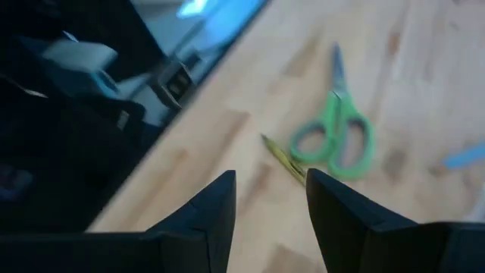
Query: Would cropping away the right half of the photo leave the green-handled scissors at x=336, y=142 in it?
(a) no
(b) yes
Result: a
Query: Would the green-handled scissors at x=336, y=142 survive a crop that discards the right half of the image?
(a) no
(b) yes
Result: a
